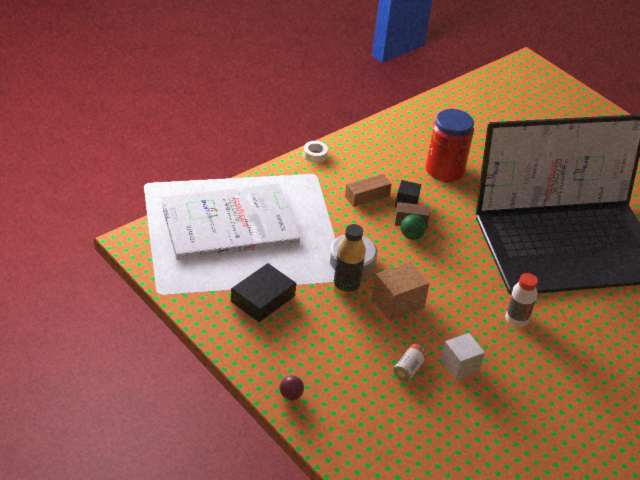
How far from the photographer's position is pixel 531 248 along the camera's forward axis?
2.13 meters

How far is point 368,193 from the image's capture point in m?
2.19

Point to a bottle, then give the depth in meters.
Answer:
(349, 262), 1.957 meters

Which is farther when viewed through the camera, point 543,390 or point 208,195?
point 208,195

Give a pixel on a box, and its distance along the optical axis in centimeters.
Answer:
[263,292], 195.8 centimeters

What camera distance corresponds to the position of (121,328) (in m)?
2.87

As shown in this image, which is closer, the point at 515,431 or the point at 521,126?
the point at 515,431

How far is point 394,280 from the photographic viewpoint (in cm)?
196.7

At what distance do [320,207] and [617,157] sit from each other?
0.58m

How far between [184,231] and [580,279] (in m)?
0.73

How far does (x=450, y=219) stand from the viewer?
2194mm

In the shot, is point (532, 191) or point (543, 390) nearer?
point (543, 390)

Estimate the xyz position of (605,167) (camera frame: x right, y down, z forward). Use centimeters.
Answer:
(54.9, -13.9, 219.5)

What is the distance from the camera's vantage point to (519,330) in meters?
1.99

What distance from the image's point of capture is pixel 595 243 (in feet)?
7.09

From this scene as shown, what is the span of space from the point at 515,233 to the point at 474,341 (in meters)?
0.34

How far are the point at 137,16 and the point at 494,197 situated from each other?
6.921 feet

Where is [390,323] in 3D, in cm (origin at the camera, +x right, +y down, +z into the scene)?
(12.2, 14.5, 197.9)

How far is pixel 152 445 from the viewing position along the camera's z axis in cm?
261.7
